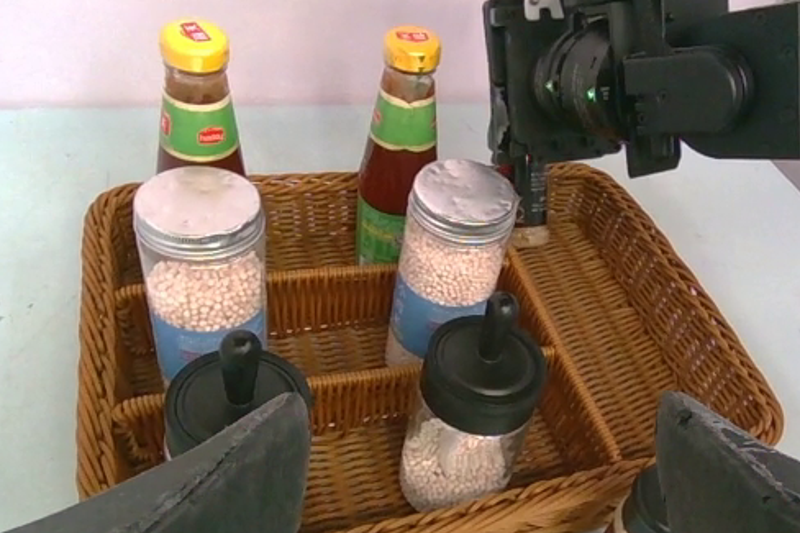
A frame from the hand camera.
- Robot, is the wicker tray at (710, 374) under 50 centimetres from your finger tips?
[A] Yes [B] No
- A
